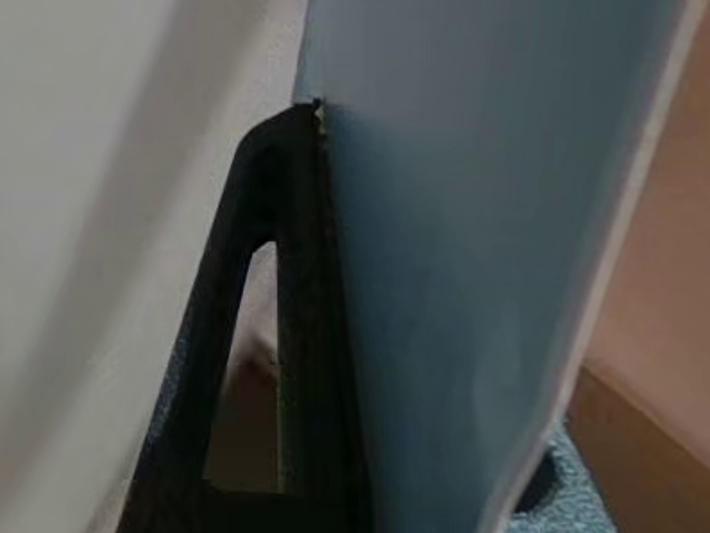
[request] In terms of distance from the camera, does the spot at <11, 118> exceed the spot at <680, 156>? Reply YES or NO.
[reply] NO
[request] What distance separates the spot at <161, 244> from the camera? I need it in mm.
[reply] about 487 mm
[request] Can you tell me which is farther away, the spot at <4, 301> or the spot at <47, 90>?
[reply] the spot at <4, 301>
[request] What depth would a depth sensor at the camera report for the spot at <666, 464>? I need it in mm.
[reply] about 597 mm
[request] The spot at <90, 6> is how far from the camera? I need it in mm.
[reply] about 438 mm
